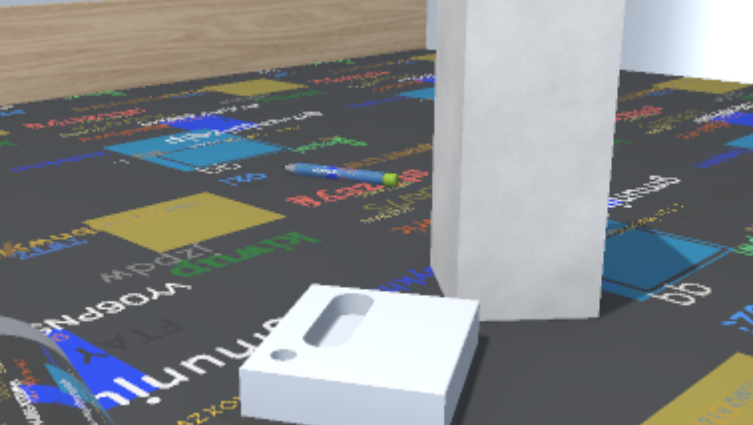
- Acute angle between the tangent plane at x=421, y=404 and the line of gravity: 0°
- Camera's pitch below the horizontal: 17°
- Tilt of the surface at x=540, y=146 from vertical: 0°
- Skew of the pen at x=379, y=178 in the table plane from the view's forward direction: 66°
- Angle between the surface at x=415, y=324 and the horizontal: 0°
